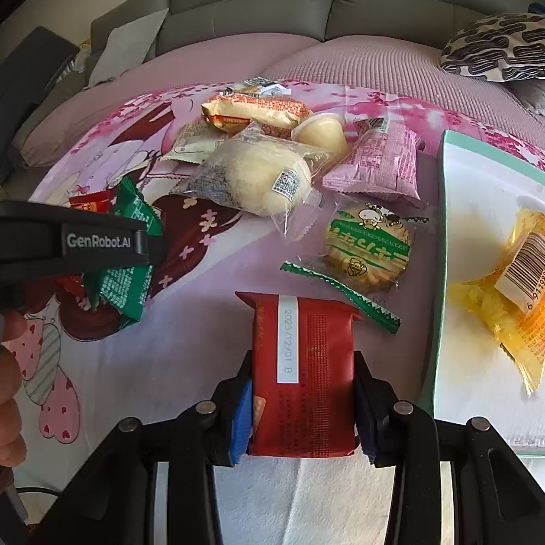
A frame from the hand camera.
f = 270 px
Would the gold-orange pack @ (253,110) need a longer hook than the yellow packet @ (517,285) to pull it in to the camera?
Yes
If y grows downward from the top of the photo, does the dark red snack pack @ (303,372) have a smaller y than the green pack @ (127,281)?
No
To push the white tray @ (487,190) off the farther of the photo's left and right edges, which side of it do I poke, left or right?
Right
If a tool must reach the green pack @ (127,281) from the side facing the yellow packet @ (517,285), is that right or left, from the camera's view?
Right
After a left-right flip of the picture, where would the green pack @ (127,281) sit relative to the pink pack @ (378,164): right or left?
Right
If the jelly cup started tipping sideways toward the yellow packet @ (517,285), which side of the jelly cup, right or left as the camera sees it, would need a brace?
Right
